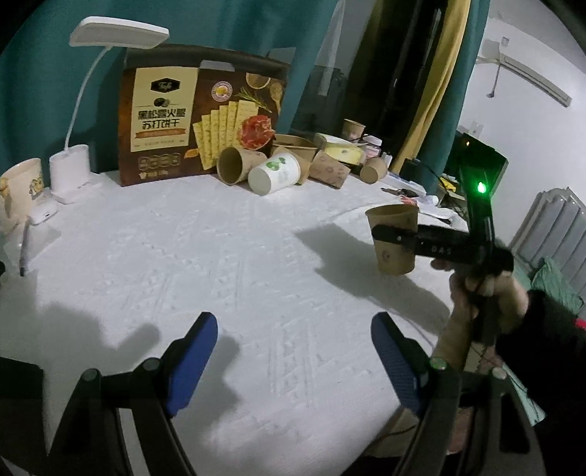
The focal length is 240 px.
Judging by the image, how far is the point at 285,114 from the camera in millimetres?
595

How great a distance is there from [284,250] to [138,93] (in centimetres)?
35.3

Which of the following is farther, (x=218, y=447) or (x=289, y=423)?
(x=289, y=423)

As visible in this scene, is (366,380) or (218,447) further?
(366,380)

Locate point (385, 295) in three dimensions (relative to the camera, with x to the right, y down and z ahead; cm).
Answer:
(12.3, 7.5, 29.2)

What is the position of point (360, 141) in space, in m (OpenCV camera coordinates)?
(0.225, -0.330, 0.735)

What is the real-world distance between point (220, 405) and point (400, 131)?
1.32m

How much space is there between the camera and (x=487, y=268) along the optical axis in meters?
0.19

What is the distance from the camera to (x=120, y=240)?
0.24 metres

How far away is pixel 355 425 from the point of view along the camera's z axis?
14.7cm

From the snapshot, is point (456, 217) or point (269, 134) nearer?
point (269, 134)

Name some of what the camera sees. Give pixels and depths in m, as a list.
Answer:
- white tablecloth (227, 259): 0.273 m
- cracker box (202, 113): 0.368 m

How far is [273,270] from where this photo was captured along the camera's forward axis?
0.919 feet

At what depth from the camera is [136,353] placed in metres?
0.15

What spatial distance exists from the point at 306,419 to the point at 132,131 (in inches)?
18.07

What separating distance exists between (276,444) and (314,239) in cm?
27.7

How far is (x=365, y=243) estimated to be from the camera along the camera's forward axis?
0.38m

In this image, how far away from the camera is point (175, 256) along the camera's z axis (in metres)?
0.25
